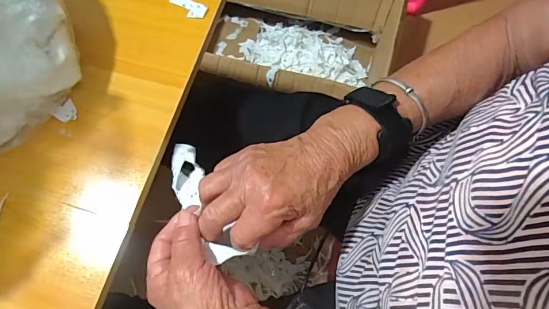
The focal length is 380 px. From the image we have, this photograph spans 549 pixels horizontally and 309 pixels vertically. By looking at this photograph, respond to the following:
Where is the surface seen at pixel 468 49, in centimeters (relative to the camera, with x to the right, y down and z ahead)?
(16.8, -9.1, 33.9)

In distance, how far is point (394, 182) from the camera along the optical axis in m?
0.378

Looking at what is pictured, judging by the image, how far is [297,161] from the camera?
30.5 centimetres

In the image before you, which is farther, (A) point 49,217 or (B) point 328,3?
(B) point 328,3

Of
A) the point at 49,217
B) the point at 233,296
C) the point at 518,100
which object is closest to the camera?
the point at 518,100

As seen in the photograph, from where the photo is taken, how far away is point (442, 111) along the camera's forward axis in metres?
0.345

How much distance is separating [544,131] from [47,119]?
39.2 centimetres

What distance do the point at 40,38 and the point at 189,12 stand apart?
0.147m

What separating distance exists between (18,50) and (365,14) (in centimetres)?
71.7

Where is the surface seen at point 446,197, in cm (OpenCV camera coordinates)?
(11.4, 2.8, 26.2)

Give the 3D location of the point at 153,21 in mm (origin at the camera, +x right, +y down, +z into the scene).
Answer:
(-131, -143, 402)

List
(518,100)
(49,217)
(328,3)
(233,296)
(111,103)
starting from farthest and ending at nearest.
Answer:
(328,3), (111,103), (49,217), (233,296), (518,100)

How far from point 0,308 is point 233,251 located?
7.75 inches

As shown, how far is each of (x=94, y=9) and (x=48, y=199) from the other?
212 mm

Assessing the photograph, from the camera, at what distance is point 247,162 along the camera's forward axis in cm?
30.8

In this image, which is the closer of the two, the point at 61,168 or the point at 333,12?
the point at 61,168

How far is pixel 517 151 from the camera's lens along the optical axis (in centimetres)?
22.4

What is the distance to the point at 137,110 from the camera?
36.8 centimetres

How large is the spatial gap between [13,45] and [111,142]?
0.113 metres

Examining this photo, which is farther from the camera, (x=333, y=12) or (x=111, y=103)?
(x=333, y=12)

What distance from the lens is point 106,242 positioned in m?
0.329

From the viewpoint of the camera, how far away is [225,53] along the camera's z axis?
927 millimetres

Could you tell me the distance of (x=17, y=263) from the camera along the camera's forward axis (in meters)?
0.318
